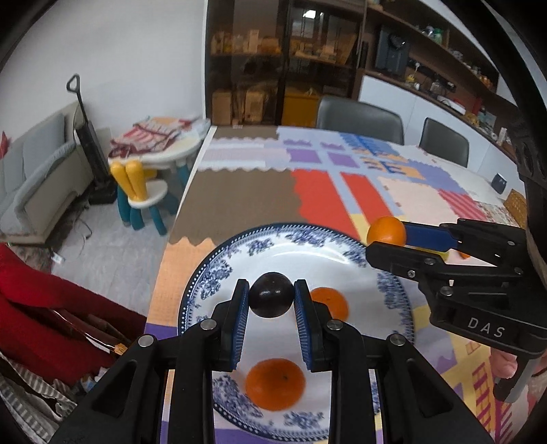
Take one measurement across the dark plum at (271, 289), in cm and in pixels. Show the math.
Real span: about 2.6 cm
Opposite edges: (271, 272), (271, 318)
Apparent span = 318 - 272 = 46 px
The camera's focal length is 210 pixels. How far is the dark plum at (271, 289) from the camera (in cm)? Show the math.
Depth = focal length * real span / apparent span = 210 * 2.6 / 46 = 11.9 cm
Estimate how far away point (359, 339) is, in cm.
6.5
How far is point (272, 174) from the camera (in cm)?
34.2
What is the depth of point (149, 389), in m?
0.04
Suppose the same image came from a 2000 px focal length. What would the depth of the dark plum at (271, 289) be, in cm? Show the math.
Depth = focal length * real span / apparent span = 2000 * 2.6 / 46 = 113.0 cm
